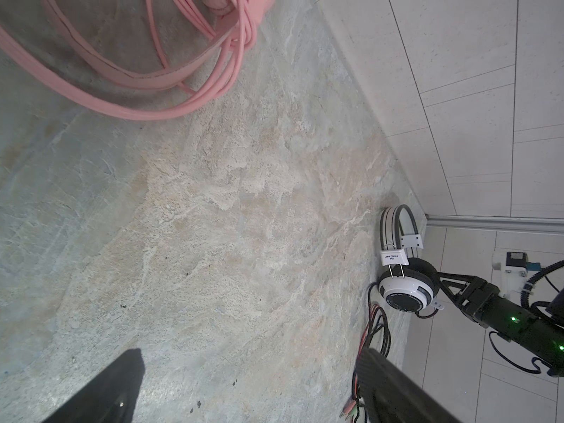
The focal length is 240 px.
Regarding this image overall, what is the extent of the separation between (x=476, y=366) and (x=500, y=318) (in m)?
0.389

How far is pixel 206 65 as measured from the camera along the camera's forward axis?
227mm

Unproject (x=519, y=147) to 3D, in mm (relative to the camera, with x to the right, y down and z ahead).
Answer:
(480, -120, 565)

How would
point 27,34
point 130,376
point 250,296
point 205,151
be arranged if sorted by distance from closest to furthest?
point 130,376 → point 27,34 → point 205,151 → point 250,296

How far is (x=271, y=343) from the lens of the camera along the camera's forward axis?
0.310 m

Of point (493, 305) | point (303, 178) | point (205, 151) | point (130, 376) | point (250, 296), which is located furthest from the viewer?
point (493, 305)

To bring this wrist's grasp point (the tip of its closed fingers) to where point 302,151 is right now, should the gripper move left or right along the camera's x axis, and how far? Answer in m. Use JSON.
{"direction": "right", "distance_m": 0.040}

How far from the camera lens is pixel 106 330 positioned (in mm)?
164

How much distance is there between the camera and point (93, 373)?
0.518 feet

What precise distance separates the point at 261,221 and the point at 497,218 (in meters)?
0.870

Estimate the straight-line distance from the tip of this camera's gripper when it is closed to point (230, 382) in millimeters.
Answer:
216

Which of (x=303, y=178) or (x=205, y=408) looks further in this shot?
(x=303, y=178)

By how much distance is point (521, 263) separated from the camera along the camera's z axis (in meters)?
0.501

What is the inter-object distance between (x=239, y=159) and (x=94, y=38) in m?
0.147

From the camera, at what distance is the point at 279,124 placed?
0.307 meters

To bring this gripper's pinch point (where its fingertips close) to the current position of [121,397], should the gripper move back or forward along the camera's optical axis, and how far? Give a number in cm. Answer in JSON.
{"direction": "back", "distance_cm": 1.9}

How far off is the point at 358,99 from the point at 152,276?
1.466 feet

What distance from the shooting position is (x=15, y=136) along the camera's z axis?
0.419 feet

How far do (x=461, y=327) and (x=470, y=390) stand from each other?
0.505ft

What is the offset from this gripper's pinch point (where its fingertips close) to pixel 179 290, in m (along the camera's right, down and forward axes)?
(-0.084, 0.014, 0.120)

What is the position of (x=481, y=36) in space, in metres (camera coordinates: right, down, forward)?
(0.280, -0.233, 0.395)

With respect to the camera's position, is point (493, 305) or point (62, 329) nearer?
point (62, 329)

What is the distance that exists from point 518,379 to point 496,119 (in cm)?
63.3

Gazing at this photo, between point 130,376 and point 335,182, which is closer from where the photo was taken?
point 130,376

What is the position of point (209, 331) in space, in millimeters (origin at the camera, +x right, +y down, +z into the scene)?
(-77, 119, 235)

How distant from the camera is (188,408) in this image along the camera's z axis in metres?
0.219

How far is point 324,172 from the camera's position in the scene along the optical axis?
0.392 m
